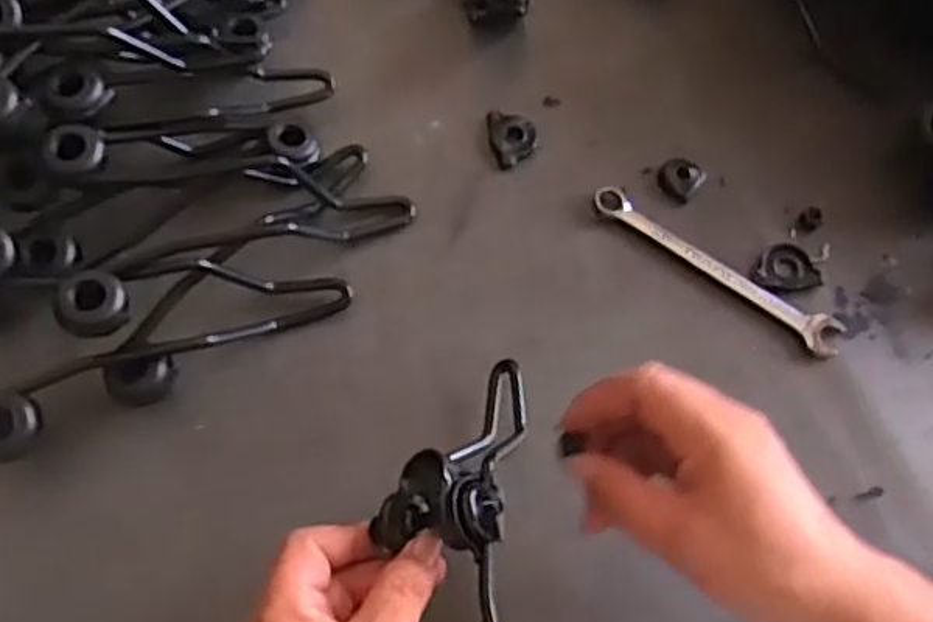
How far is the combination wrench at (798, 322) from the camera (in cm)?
54.0
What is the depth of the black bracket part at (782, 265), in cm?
54.4
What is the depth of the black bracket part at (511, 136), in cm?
57.4
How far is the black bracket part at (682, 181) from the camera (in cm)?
56.6
